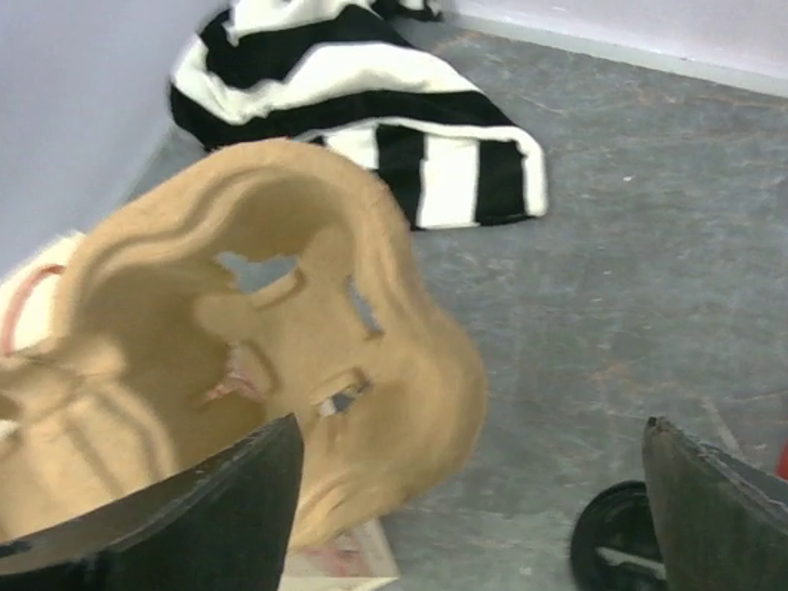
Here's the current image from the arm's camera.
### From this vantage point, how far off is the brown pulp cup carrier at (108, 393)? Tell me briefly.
That's 17.6 cm.

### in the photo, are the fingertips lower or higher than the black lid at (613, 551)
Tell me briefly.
In the photo, the fingertips appear higher than the black lid at (613, 551).

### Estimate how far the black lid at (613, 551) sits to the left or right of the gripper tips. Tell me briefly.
It's 8.2 cm to the right.

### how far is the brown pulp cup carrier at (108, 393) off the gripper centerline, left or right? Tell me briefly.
It's 10.1 cm to the left.

